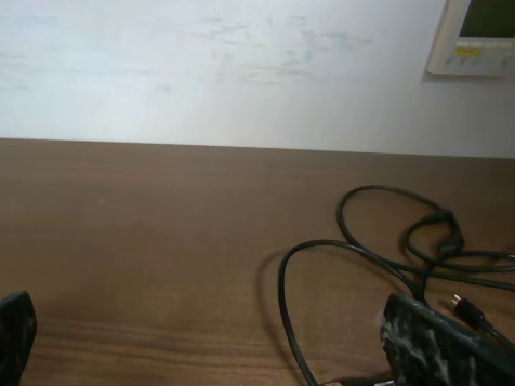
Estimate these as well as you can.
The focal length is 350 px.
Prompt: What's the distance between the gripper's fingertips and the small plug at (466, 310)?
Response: 312 mm

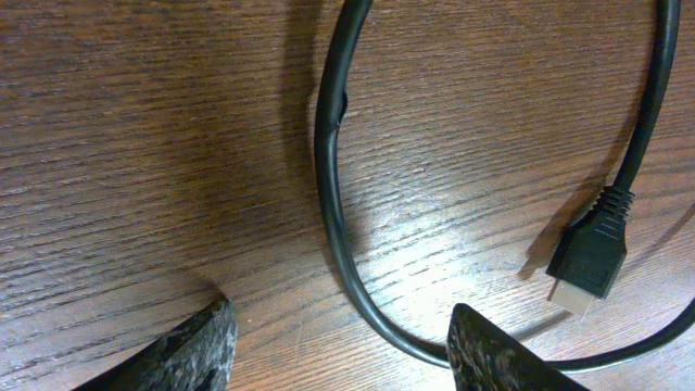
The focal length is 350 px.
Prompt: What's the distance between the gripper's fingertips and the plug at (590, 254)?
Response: 104 mm

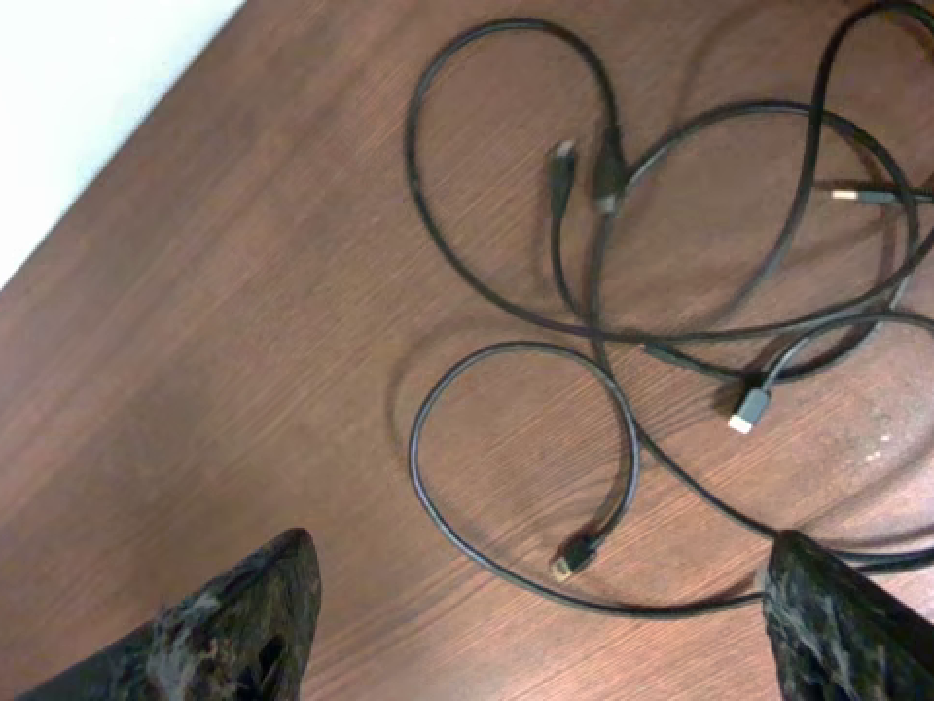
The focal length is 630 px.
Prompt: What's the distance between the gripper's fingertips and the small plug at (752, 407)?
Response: 292 mm

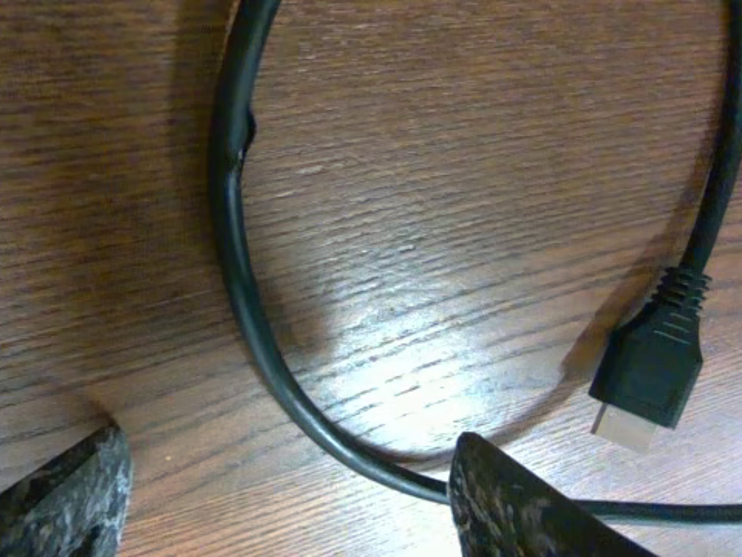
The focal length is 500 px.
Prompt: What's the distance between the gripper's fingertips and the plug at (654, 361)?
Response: 108 mm

